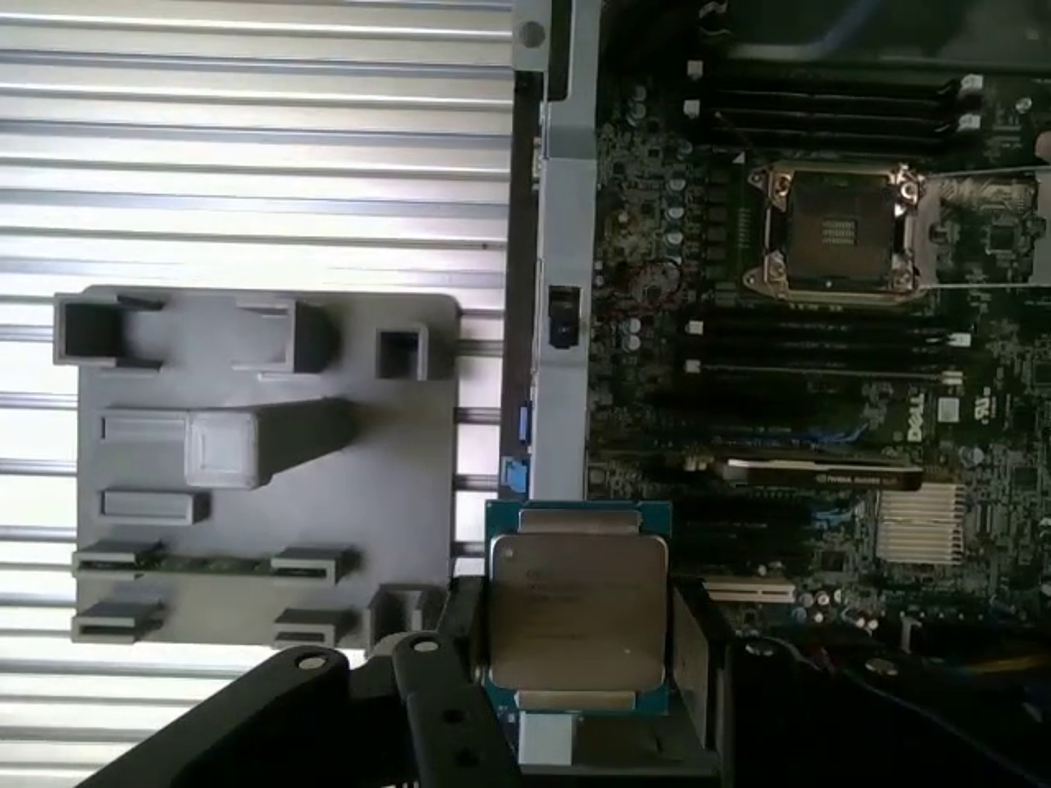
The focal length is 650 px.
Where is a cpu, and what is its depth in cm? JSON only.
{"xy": [575, 609], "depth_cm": 15.6}
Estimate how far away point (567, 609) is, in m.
0.156
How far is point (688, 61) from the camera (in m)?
0.335
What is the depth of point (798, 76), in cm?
35.1
